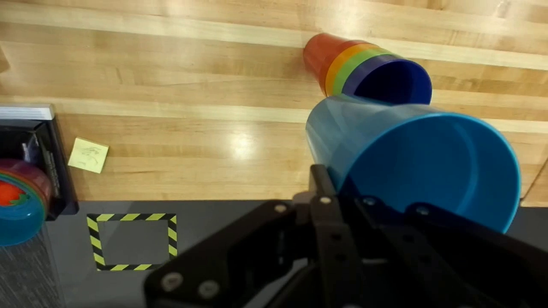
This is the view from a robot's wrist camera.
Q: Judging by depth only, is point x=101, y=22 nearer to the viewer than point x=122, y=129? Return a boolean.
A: True
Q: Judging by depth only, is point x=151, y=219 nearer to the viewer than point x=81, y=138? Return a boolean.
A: False
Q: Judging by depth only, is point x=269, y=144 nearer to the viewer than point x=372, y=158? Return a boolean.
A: False
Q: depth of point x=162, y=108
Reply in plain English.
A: 52.2 centimeters.
